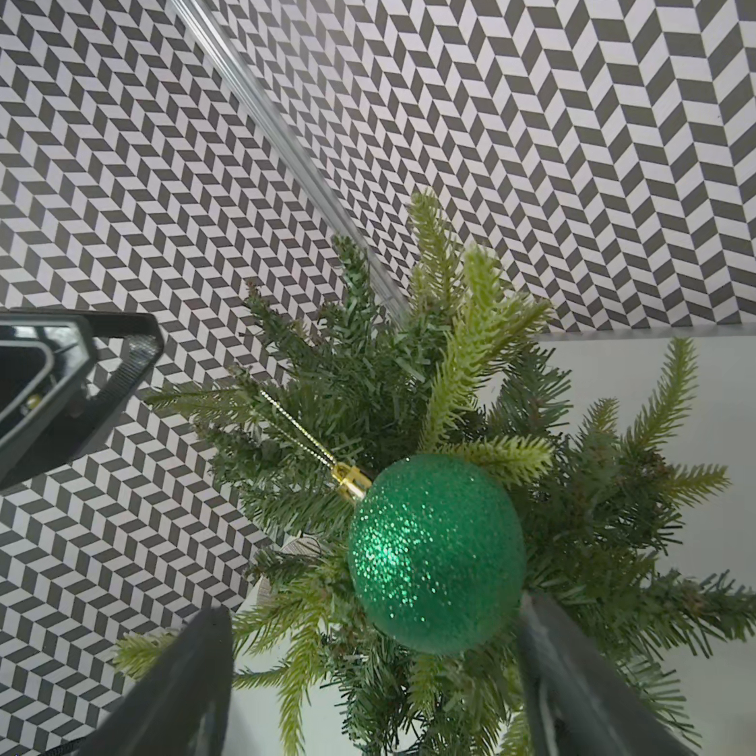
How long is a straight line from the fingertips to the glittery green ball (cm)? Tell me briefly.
Measured at the fingertips, my distance to the glittery green ball is 4.6 cm.
